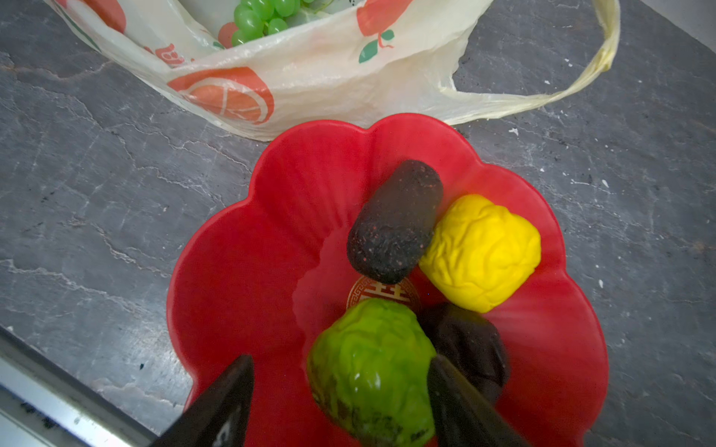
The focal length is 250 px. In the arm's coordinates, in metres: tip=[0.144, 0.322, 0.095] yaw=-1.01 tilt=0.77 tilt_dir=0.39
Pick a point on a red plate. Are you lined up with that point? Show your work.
Red plate: at (239, 270)
Spot straight below the gripper: (332, 355)
Gap right in the image ~ -0.051 m
Gap up in the image ~ 0.040 m
Image right, in the arm's axes = (cos(yaw), sin(yaw)) = (cos(-1.01), sin(-1.01)) = (0.532, -0.847)
Image up, in the arm's axes = (-sin(yaw), cos(yaw)) = (0.847, 0.532)
Move = gap right * image right + gap up * image up = -0.051 * (0.532, -0.847) + 0.040 * (0.847, 0.532) = (0.007, 0.064) m
New position = tip + move = (0.144, 0.322) + (0.007, 0.064) = (0.151, 0.386) m
Distance to move = sqrt(0.007**2 + 0.064**2) = 0.064 m
Lined up (within 0.02 m)? 0.064 >= 0.02, so no
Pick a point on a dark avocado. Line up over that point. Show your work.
Dark avocado: at (396, 220)
Spot straight below the gripper: (332, 355)
Gap right in the image ~ 0.041 m
Gap up in the image ~ 0.067 m
Image right, in the arm's axes = (cos(yaw), sin(yaw)) = (cos(-1.01), sin(-1.01)) = (0.532, -0.847)
Image up, in the arm's axes = (-sin(yaw), cos(yaw)) = (0.847, 0.532)
Move = gap right * image right + gap up * image up = 0.041 * (0.532, -0.847) + 0.067 * (0.847, 0.532) = (0.079, 0.001) m
New position = tip + move = (0.144, 0.322) + (0.079, 0.001) = (0.223, 0.323) m
Distance to move = sqrt(0.079**2 + 0.001**2) = 0.079 m
Already lined up (within 0.02 m)? 0.079 >= 0.02, so no
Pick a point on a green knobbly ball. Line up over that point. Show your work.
Green knobbly ball: at (371, 371)
Spot straight below the gripper: (332, 355)
Gap right in the image ~ 0.016 m
Gap up in the image ~ -0.004 m
Image right, in the arm's axes = (cos(yaw), sin(yaw)) = (cos(-1.01), sin(-1.01)) = (0.532, -0.847)
Image up, in the arm's axes = (-sin(yaw), cos(yaw)) = (0.847, 0.532)
Move = gap right * image right + gap up * image up = 0.016 * (0.532, -0.847) + (-0.004) * (0.847, 0.532) = (0.005, -0.016) m
New position = tip + move = (0.144, 0.322) + (0.005, -0.016) = (0.149, 0.306) m
Distance to move = sqrt(0.005**2 + (-0.016)**2) = 0.017 m
Already lined up (within 0.02 m)? 0.017 < 0.02, so yes
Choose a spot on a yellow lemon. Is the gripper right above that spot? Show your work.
Yellow lemon: at (480, 252)
Spot straight below the gripper: (332, 355)
Gap right in the image ~ 0.086 m
Gap up in the image ~ 0.047 m
Image right, in the arm's axes = (cos(yaw), sin(yaw)) = (cos(-1.01), sin(-1.01)) = (0.532, -0.847)
Image up, in the arm's axes = (-sin(yaw), cos(yaw)) = (0.847, 0.532)
Move = gap right * image right + gap up * image up = 0.086 * (0.532, -0.847) + 0.047 * (0.847, 0.532) = (0.086, -0.048) m
New position = tip + move = (0.144, 0.322) + (0.086, -0.048) = (0.230, 0.274) m
Distance to move = sqrt(0.086**2 + (-0.048)**2) = 0.098 m
Lined up (within 0.02 m)? 0.098 >= 0.02, so no
